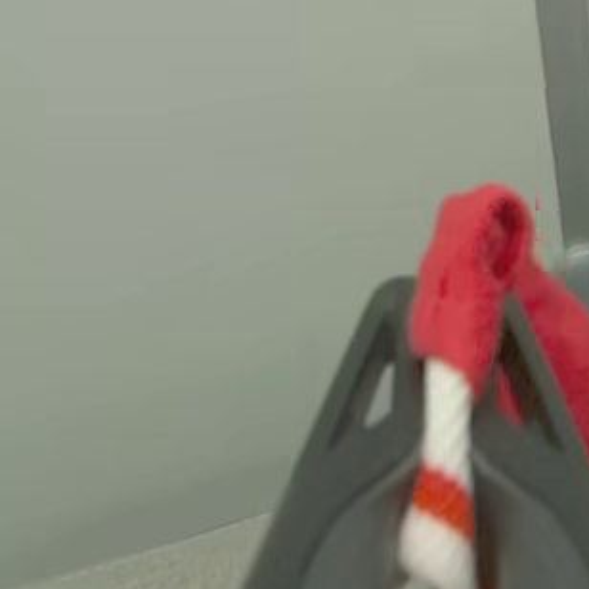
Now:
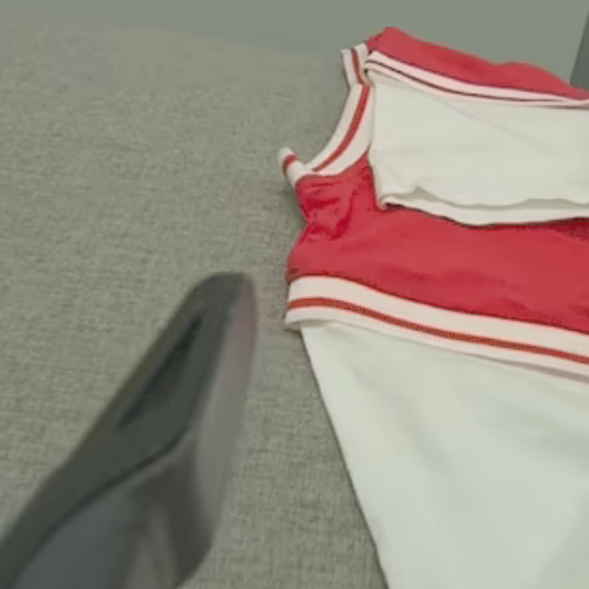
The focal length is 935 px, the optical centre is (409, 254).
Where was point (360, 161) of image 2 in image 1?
out of view
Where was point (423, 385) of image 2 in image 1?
out of view
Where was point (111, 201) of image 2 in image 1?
out of view
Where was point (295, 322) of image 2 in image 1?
out of view
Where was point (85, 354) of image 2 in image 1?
out of view
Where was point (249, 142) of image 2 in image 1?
out of view
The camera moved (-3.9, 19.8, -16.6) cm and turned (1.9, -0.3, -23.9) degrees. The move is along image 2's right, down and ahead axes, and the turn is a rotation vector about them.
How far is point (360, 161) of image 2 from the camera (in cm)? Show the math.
Match in image 1: out of view, so can't triangulate
Depth by eye ~ 34.9 cm
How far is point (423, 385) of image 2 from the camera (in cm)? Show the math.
Match in image 1: out of view, so can't triangulate
Depth by eye ~ 25.5 cm
